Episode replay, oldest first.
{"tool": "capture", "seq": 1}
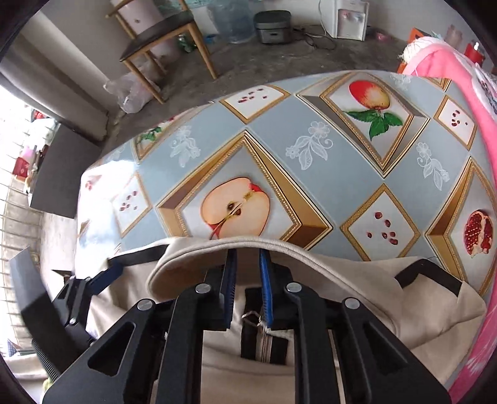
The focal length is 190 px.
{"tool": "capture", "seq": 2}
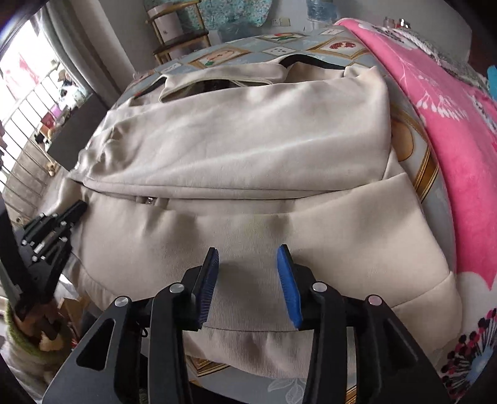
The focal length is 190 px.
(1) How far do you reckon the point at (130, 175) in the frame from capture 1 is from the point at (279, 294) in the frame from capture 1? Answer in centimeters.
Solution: Close to 24.2 cm.
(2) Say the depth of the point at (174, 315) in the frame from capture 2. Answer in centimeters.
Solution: It's about 6.1 cm away.
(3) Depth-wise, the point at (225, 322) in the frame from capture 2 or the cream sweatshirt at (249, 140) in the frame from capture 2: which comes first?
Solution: The point at (225, 322) in the frame from capture 2, by the look of it.
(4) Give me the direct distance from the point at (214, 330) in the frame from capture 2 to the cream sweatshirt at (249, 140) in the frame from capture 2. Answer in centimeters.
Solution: They're about 15.6 cm apart.
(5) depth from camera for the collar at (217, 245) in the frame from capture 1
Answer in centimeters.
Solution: It's about 10.7 cm away.
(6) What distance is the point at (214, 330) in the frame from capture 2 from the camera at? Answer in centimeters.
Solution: 10.2 cm, roughly.
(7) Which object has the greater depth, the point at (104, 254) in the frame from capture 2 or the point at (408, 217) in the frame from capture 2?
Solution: The point at (104, 254) in the frame from capture 2 is more distant.
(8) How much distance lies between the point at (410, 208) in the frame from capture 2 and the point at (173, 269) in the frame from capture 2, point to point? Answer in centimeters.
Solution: Estimated: 18.2 cm.
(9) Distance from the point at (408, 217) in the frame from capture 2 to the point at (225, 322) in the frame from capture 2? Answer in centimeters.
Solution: 14.5 cm
